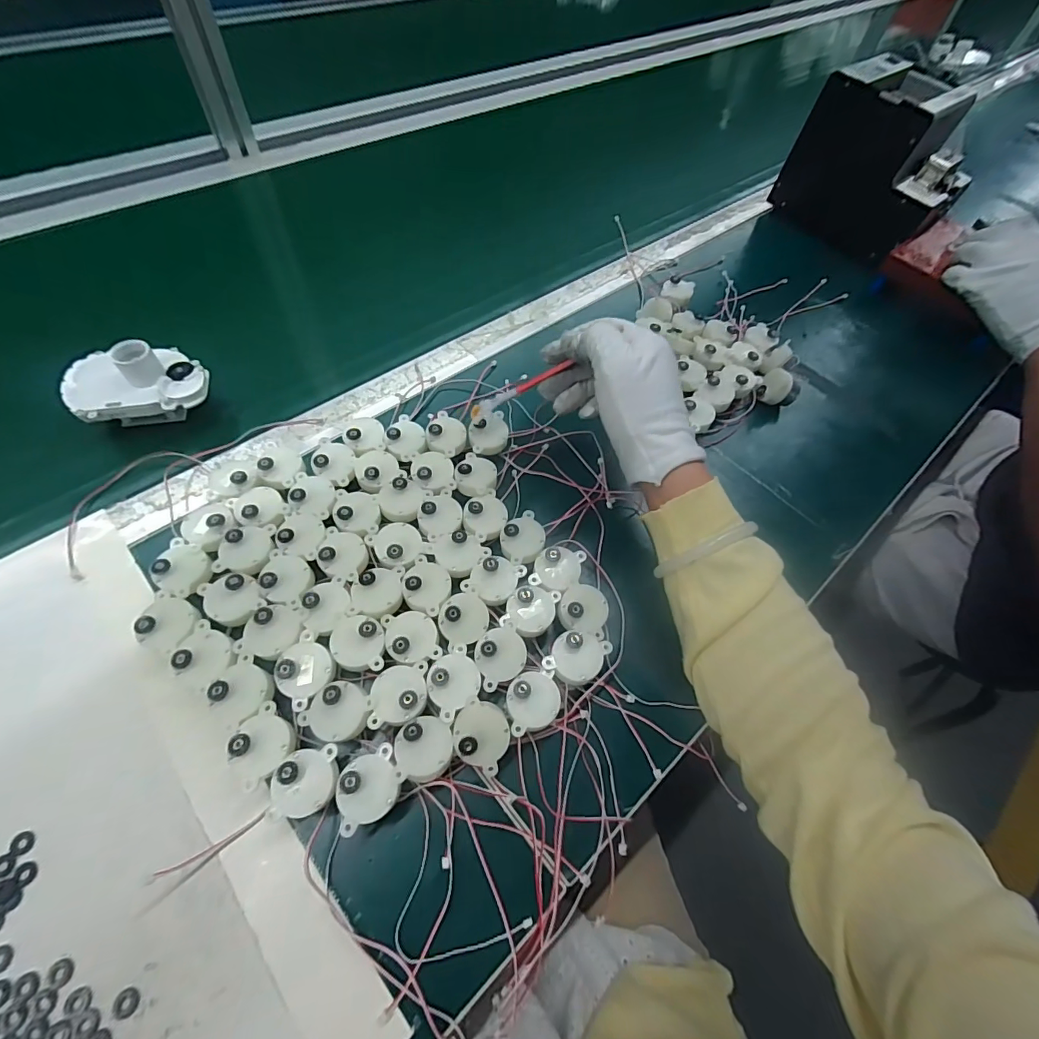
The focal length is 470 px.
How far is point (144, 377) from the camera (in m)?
0.356
